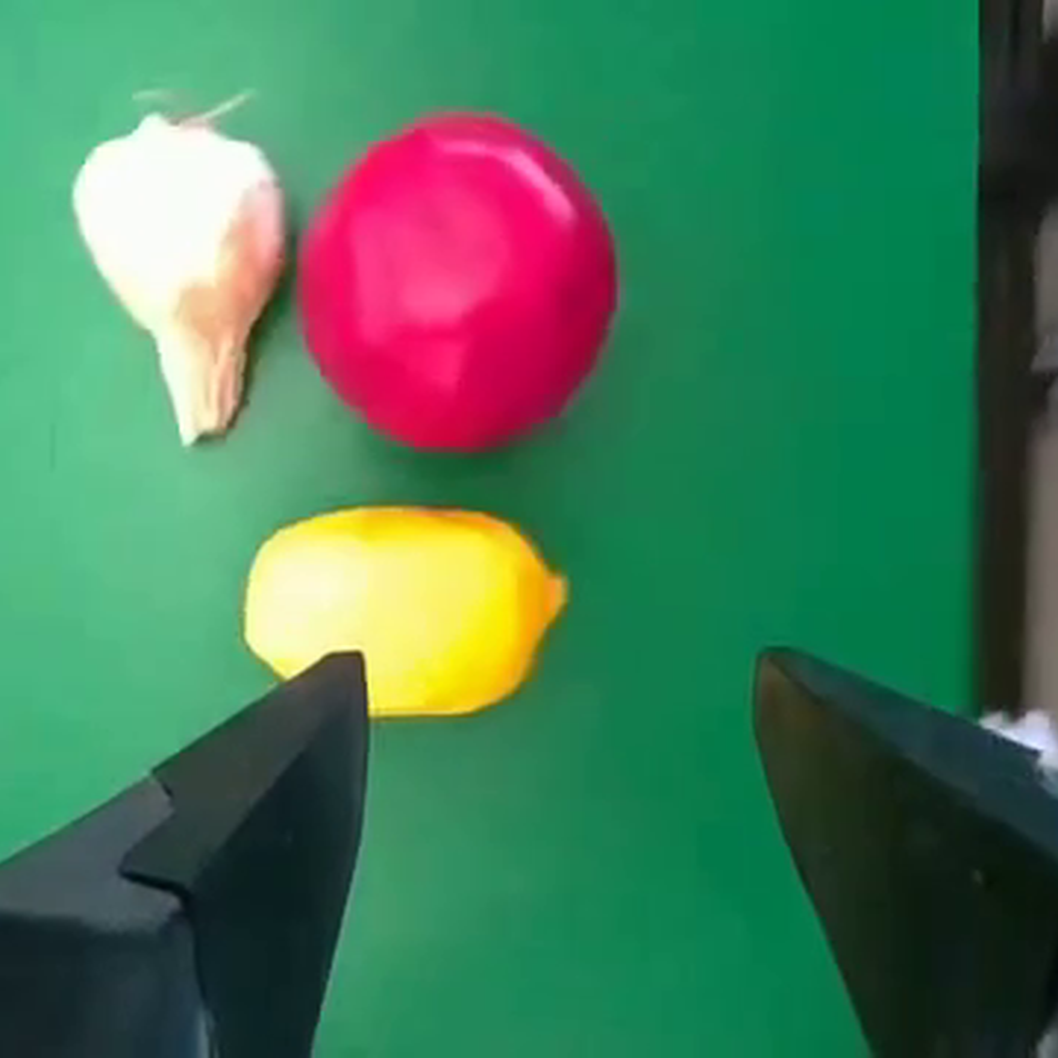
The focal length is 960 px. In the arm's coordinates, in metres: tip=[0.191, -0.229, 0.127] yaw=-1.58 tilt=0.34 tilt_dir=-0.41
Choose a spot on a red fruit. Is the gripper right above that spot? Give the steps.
Red fruit: at (459, 280)
Going straight down, the gripper lands at: (460, 614)
Offset right in the picture ≈ -0.003 m
Offset up in the picture ≈ 0.065 m
Picture right, in the arm's axes = (cos(yaw), sin(yaw)) = (cos(-1.58), sin(-1.58)) = (-0.009, -1.000)
Picture up, in the arm's axes = (-sin(yaw), cos(yaw)) = (1.000, -0.009)
Move = offset right * picture right + offset up * picture up = -0.003 * (-0.009, -1.000) + 0.065 * (1.000, -0.009) = (0.065, 0.002) m
Goal = tip + move = (0.191, -0.229) + (0.065, 0.002) = (0.256, -0.227) m
Length of the move = sqrt(0.065^2 + 0.002^2) = 0.065 m
Lined up (within 0.02 m)? 0.065 >= 0.02, so no
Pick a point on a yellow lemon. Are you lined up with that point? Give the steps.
Yellow lemon: at (401, 612)
Going straight down, the gripper lands at: (460, 614)
Offset right in the picture ≈ -0.013 m
Offset up in the picture ≈ 0.000 m
Picture right, in the arm's axes = (cos(yaw), sin(yaw)) = (cos(-1.58), sin(-1.58)) = (-0.009, -1.000)
Picture up, in the arm's axes = (-sin(yaw), cos(yaw)) = (1.000, -0.009)
Move = offset right * picture right + offset up * picture up = -0.013 * (-0.009, -1.000) + 0.000 * (1.000, -0.009) = (0.000, 0.013) m
Goal = tip + move = (0.191, -0.229) + (0.000, 0.013) = (0.191, -0.216) m
Length of the move = sqrt(0.000^2 + 0.013^2) = 0.013 m
Lined up (within 0.02 m)? 0.013 < 0.02, so yes
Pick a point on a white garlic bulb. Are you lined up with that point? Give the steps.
White garlic bulb: at (183, 239)
Going straight down, the gripper lands at: (460, 614)
Offset right in the picture ≈ -0.057 m
Offset up in the picture ≈ 0.078 m
Picture right, in the arm's axes = (cos(yaw), sin(yaw)) = (cos(-1.58), sin(-1.58)) = (-0.009, -1.000)
Picture up, in the arm's axes = (-sin(yaw), cos(yaw)) = (1.000, -0.009)
Move = offset right * picture right + offset up * picture up = -0.057 * (-0.009, -1.000) + 0.078 * (1.000, -0.009) = (0.079, 0.056) m
Goal = tip + move = (0.191, -0.229) + (0.079, 0.056) = (0.270, -0.173) m
Length of the move = sqrt(0.079^2 + 0.056^2) = 0.097 m
Lined up (within 0.02 m)? 0.097 >= 0.02, so no
